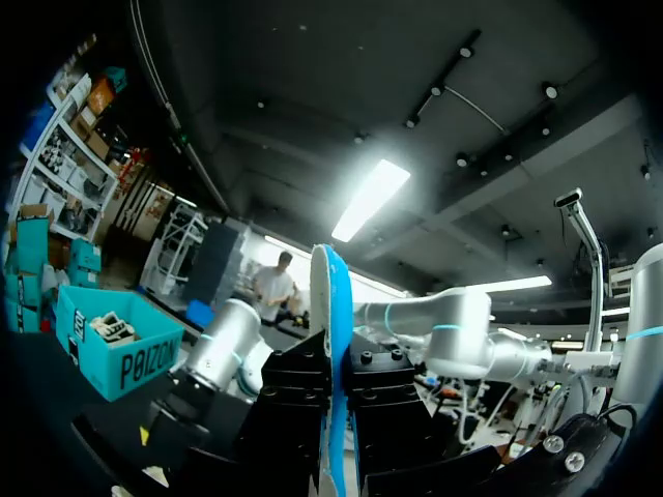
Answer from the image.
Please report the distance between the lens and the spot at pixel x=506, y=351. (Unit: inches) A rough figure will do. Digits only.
13

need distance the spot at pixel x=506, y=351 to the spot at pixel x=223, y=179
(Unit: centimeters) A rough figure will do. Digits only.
470

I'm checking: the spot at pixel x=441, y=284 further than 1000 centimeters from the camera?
No.

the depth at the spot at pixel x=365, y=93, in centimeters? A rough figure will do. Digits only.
179

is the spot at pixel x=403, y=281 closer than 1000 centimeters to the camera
Yes.

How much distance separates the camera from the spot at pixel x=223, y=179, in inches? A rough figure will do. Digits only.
150

